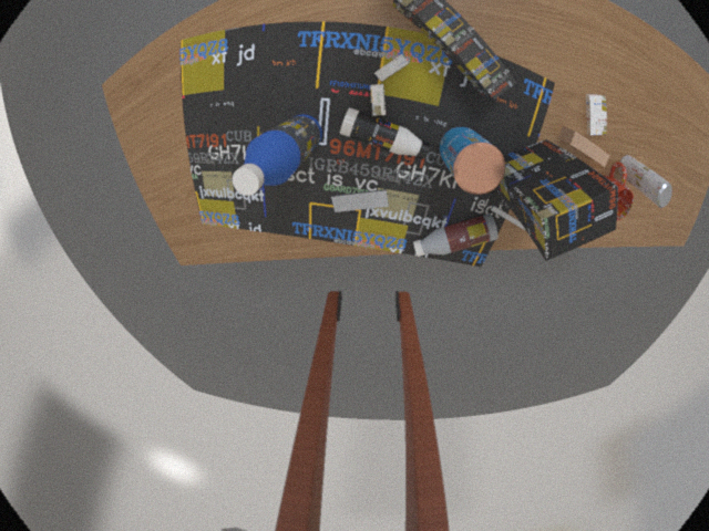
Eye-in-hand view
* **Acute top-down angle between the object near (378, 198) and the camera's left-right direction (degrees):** 11
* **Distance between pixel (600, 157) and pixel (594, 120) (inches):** 2.8
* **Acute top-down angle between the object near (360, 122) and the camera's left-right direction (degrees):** 19
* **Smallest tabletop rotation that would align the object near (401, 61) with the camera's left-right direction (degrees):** 40
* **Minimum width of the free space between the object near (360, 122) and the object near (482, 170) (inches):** 0.8
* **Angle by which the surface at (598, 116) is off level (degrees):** 0
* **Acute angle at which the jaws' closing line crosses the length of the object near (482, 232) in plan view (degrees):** 24
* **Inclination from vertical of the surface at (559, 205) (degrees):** 1
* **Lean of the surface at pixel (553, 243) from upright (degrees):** 90
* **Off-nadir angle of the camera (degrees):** 42
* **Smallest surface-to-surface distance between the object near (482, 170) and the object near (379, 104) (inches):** 4.0
